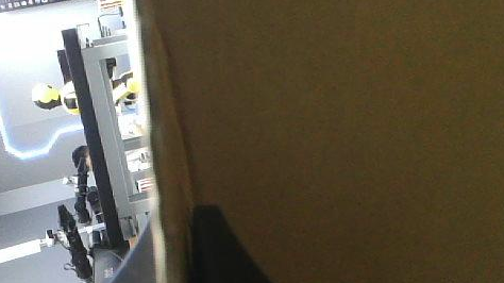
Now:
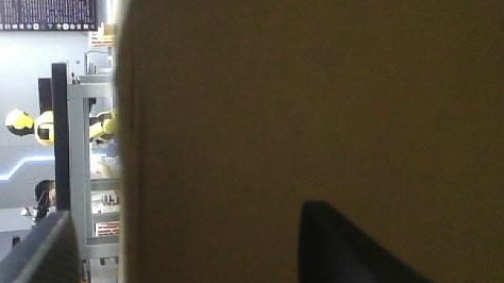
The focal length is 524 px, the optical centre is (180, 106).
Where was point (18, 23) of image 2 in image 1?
[26, 0]
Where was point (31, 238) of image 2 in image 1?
on the gripper
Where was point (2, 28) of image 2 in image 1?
[12, 7]
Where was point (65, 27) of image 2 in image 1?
out of view
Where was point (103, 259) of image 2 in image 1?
[148, 213]
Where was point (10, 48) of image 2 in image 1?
[23, 25]
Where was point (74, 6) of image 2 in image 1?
out of view
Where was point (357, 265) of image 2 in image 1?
on the gripper
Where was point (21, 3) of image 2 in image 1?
out of view
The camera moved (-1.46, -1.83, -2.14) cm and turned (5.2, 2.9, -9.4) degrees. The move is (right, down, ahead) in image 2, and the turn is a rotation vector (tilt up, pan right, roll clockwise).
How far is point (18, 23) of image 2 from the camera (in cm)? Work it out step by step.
Same point in image 1: (26, 0)
Lens distortion: small
With the camera's turn undone = (26, 0) rotated by (-5.2, -2.9, 9.4) degrees = (15, 22)
Shift in x = 15 − 18 = -3 px, too small to triangulate
Depth by eye ≈ 396.0 cm
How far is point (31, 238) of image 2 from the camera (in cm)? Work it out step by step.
Same point in image 1: it moves with the camera, so can't triangulate
Depth by eye ≈ 10.1 cm
